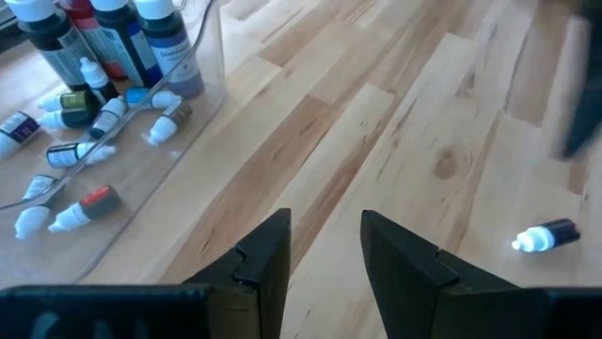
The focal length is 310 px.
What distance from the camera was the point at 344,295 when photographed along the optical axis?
221 millimetres

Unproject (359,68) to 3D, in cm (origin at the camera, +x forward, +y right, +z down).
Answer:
(35.5, 6.6, -12.1)

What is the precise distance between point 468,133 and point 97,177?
354mm

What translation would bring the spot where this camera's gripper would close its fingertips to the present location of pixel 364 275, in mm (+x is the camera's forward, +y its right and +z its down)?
(119, 36, 58)

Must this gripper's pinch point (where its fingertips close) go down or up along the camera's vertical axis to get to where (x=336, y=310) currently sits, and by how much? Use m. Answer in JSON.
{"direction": "down", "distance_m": 0.078}

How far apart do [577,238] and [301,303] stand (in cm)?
22.3

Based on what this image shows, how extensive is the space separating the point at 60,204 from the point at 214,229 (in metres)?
0.130

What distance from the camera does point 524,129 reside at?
317 millimetres

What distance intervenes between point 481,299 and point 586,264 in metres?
0.283

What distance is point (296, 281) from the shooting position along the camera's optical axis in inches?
8.83

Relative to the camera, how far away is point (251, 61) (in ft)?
1.155

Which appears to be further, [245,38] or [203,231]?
[245,38]

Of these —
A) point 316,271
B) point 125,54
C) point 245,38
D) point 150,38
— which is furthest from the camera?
point 245,38

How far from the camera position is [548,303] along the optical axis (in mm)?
36

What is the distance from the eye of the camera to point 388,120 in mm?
313

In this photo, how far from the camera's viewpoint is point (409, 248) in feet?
0.247

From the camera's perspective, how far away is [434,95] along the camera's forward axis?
0.337 metres

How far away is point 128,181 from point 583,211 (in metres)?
0.401

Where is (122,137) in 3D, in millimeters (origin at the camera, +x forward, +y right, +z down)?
(286, -171, -33)

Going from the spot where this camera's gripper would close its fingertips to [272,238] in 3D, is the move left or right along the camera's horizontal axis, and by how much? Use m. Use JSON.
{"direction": "left", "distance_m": 0.018}

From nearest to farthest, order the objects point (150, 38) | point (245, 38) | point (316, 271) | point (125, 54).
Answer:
point (316, 271)
point (150, 38)
point (125, 54)
point (245, 38)

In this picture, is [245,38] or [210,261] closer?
[210,261]

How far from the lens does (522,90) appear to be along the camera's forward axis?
0.350 meters

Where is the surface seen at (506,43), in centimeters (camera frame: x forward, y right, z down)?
(39.7, 26.8, -16.9)

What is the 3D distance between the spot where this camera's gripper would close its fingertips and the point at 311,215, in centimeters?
14.5

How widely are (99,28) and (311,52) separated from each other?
21.5 cm

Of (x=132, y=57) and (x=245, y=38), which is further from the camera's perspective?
(x=245, y=38)
